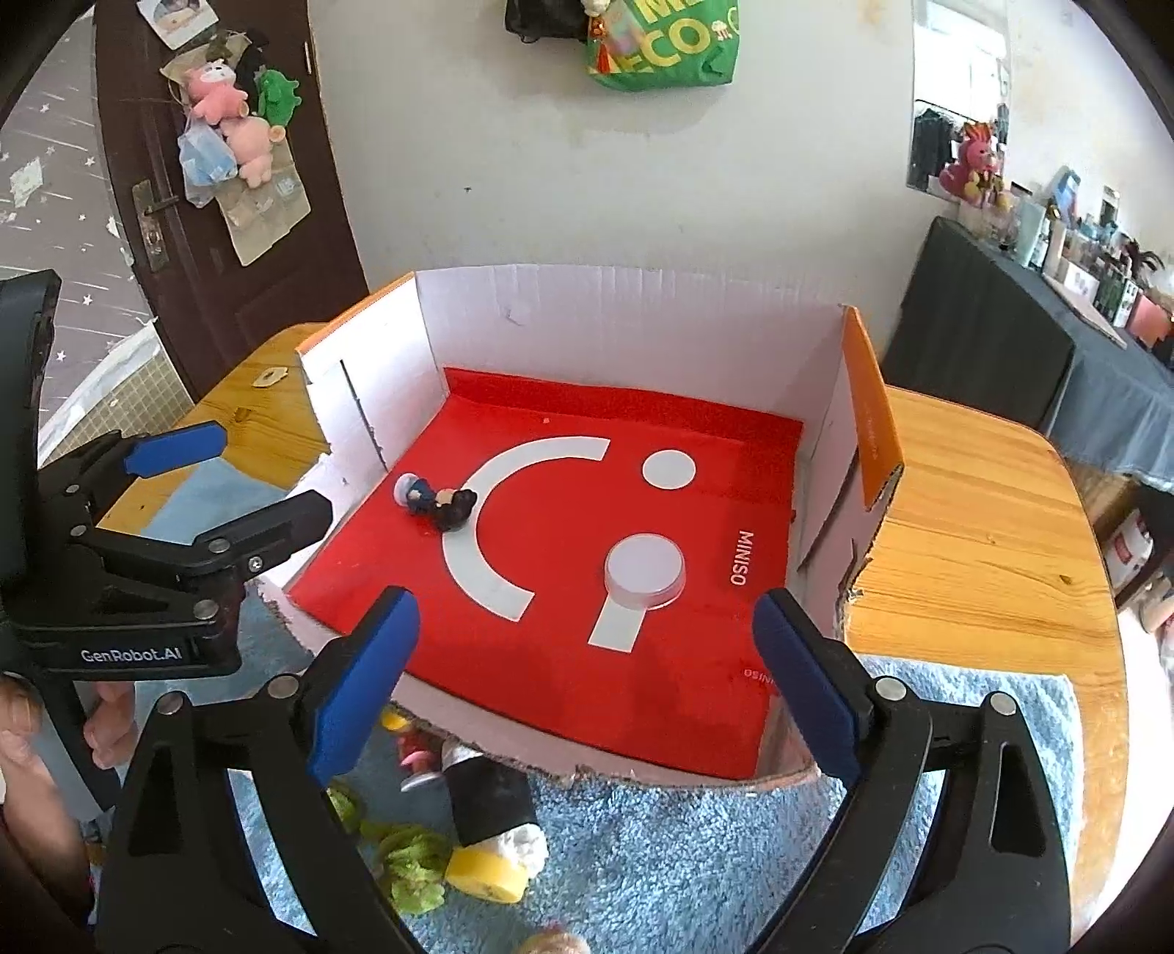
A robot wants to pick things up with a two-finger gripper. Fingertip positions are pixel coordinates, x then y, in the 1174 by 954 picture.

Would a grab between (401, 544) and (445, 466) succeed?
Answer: Yes

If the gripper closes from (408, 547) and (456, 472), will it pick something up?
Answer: Yes

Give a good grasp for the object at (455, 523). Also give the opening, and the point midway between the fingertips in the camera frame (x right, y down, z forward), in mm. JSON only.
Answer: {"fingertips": [[417, 539], [454, 485]], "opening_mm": 43, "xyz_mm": [-87, 26, 258]}

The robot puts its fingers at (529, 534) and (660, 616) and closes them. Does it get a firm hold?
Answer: No

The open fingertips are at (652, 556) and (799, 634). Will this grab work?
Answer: No

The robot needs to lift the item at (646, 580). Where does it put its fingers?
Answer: [[581, 575], [706, 575]]

